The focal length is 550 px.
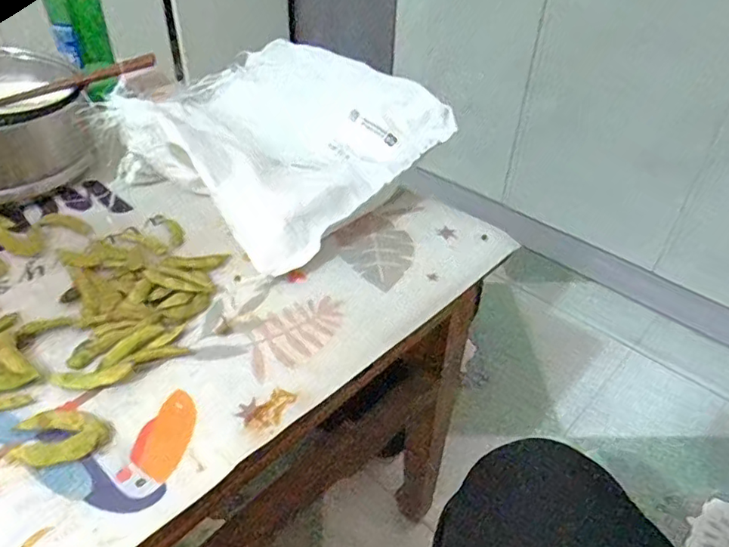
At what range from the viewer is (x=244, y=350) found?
0.413m

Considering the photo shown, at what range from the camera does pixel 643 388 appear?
1.088 meters

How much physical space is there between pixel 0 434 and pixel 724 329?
125.1cm

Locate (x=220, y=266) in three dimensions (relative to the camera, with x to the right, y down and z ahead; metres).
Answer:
(-0.129, -0.006, 0.495)

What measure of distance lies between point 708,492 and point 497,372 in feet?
1.259

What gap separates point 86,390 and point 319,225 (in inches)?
8.89

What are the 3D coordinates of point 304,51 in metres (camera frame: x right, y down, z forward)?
(-0.078, -0.289, 0.721)

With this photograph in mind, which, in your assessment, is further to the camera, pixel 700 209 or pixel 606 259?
pixel 606 259

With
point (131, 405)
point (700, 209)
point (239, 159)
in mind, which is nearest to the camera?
point (131, 405)

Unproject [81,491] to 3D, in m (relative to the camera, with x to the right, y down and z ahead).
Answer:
(-0.166, 0.127, 0.323)

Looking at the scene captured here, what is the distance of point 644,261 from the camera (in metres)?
1.198

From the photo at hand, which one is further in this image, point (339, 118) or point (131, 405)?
point (339, 118)

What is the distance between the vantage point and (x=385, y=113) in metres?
0.612

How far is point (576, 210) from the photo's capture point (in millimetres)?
1201

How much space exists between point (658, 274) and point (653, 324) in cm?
12.1

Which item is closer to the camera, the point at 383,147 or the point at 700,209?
the point at 383,147

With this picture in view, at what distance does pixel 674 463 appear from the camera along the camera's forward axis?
0.948 m

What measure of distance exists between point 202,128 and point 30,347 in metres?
0.263

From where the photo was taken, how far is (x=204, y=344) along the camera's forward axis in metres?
0.417

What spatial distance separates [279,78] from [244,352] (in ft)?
1.295

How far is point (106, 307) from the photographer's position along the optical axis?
1.427 feet

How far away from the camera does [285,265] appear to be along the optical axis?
0.491 metres

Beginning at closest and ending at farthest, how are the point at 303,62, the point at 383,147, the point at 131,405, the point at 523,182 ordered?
the point at 131,405, the point at 383,147, the point at 303,62, the point at 523,182
